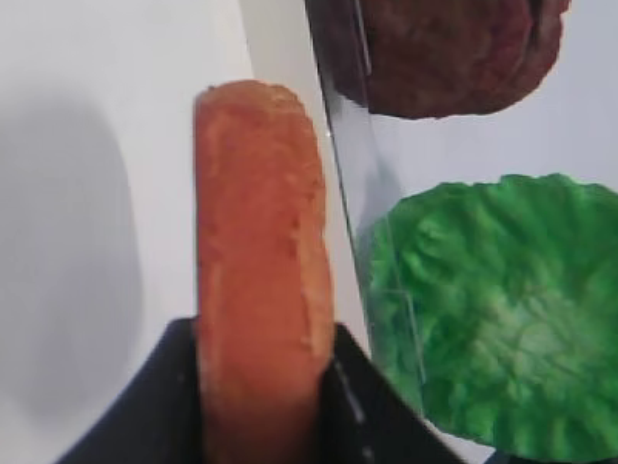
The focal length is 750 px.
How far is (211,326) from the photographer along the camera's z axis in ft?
0.29

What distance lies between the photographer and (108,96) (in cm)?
22.8

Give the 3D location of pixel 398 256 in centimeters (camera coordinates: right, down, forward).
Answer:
(3.7, 1.0, 31.8)

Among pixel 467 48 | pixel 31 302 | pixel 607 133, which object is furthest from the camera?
pixel 607 133

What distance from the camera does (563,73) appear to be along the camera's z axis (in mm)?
511

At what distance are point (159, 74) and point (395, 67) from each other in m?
0.09

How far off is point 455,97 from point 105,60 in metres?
0.12

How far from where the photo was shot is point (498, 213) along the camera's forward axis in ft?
0.96

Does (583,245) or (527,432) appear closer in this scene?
(583,245)

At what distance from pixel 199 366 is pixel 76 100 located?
151mm

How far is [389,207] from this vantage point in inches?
11.98

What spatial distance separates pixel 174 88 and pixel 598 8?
42.1 centimetres

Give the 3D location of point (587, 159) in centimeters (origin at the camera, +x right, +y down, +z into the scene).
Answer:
(19.3, -5.1, 54.2)

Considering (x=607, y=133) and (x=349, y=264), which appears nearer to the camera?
(x=349, y=264)

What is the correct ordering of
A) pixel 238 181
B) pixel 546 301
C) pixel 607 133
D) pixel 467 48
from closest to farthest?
pixel 238 181
pixel 467 48
pixel 546 301
pixel 607 133

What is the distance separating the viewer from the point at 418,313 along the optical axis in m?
0.32

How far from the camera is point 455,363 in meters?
0.32

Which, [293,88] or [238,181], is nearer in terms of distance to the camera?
[238,181]

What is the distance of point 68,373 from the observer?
0.716 feet

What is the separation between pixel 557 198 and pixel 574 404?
0.08 meters

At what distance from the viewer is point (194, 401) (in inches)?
3.69

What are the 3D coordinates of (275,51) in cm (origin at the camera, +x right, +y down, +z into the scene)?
(-1.2, -6.5, 26.9)

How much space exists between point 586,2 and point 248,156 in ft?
1.70
